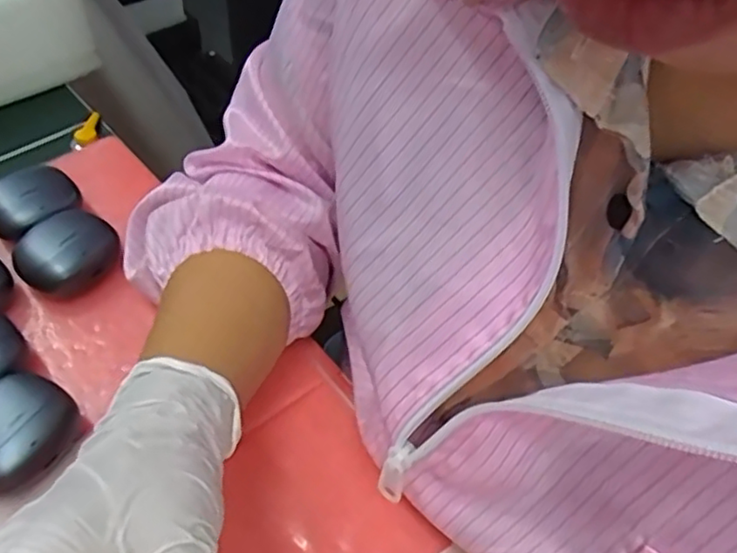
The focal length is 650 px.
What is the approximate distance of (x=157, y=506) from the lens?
0.184 m

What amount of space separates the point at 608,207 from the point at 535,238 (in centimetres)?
2.5

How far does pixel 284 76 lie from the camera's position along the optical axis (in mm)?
323

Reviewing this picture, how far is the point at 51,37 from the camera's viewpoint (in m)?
0.486

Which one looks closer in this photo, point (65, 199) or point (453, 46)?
point (453, 46)

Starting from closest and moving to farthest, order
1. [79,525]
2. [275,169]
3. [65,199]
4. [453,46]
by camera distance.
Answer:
[79,525] < [453,46] < [275,169] < [65,199]

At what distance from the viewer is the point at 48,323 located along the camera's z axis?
1.188ft

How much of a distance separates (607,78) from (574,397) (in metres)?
0.089

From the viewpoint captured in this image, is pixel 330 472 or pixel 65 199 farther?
pixel 65 199

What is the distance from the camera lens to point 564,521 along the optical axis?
22.9cm

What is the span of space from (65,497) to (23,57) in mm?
420

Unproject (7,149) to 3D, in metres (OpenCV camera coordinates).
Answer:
(-0.272, -0.096, 0.473)

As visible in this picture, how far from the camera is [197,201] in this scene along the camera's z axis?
12.71 inches

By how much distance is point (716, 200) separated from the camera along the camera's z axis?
183 mm

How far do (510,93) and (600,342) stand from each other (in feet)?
0.308

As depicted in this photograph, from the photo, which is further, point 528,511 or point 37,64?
point 37,64

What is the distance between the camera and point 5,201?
0.385 meters

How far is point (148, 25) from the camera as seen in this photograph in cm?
137.5

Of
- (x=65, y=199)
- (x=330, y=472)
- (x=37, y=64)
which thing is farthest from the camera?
(x=37, y=64)

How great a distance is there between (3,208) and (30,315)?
0.237 ft

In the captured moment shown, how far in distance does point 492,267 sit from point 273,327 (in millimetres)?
124

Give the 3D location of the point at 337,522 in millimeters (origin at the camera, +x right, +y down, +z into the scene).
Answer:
(-15, 113, 298)

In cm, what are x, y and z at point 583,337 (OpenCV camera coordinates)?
(7.8, 2.2, 24.2)
